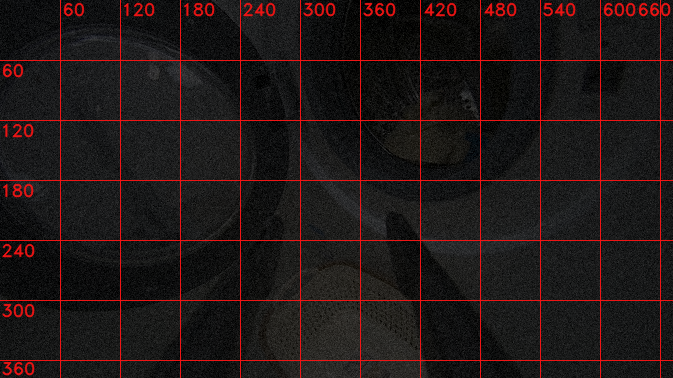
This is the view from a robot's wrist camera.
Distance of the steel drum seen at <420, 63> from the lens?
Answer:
approx. 23.2 inches
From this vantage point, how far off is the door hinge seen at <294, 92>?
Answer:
approx. 18.2 inches
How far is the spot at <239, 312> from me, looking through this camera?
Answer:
approx. 2.8 inches
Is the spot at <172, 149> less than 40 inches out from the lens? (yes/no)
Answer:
yes
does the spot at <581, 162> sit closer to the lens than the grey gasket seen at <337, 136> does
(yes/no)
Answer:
yes
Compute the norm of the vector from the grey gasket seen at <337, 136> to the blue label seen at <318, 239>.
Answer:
approx. 13.9 inches
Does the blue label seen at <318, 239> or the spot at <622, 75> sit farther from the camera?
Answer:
the blue label seen at <318, 239>
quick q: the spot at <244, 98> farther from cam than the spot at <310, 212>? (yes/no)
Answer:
no
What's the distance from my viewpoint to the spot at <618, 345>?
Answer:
approx. 9.8 inches
